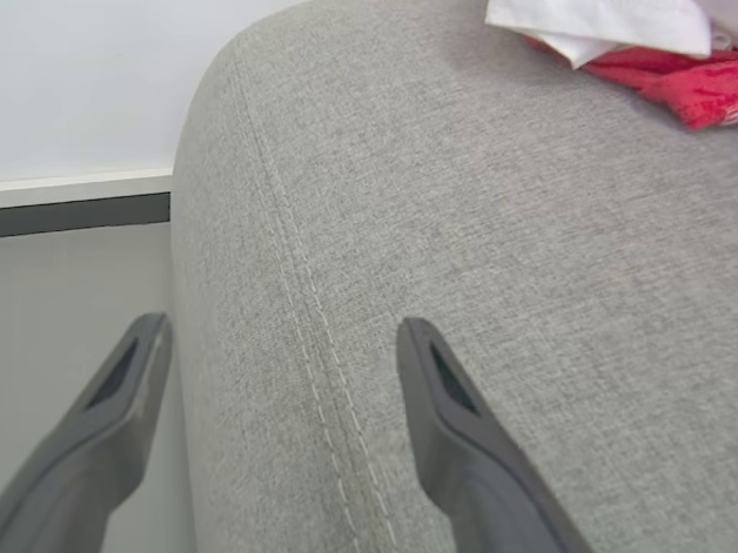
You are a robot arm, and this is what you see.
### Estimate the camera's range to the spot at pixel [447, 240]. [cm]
15.9 centimeters.

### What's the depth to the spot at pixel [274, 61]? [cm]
24.1 centimeters.

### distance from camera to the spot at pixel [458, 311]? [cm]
14.4 centimeters.

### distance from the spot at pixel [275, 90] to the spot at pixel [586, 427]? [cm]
16.9 centimeters.

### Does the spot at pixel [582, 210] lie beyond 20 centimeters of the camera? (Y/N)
N.

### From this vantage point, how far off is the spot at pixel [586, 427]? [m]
0.122 meters.

